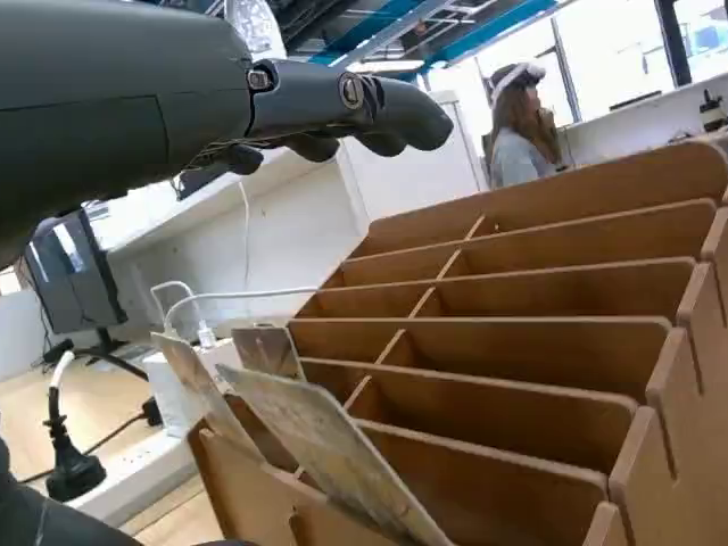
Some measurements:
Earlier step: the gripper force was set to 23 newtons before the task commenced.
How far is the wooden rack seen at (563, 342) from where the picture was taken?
152 millimetres
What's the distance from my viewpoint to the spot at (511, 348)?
168 millimetres
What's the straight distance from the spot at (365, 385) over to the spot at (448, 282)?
55 millimetres
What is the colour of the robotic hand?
The robotic hand is dark grey.
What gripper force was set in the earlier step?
The gripper force was set to 23 newtons.
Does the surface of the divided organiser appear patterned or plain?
The surface of the organiser appears plain and smooth.
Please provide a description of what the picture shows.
The picture shows a dark robotic hand above a brown rack with several compartments, a few of which hold cards, in a bright room with a power strip, a monitor and a person wearing a cap in the background.
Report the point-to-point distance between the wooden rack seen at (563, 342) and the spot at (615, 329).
17 millimetres
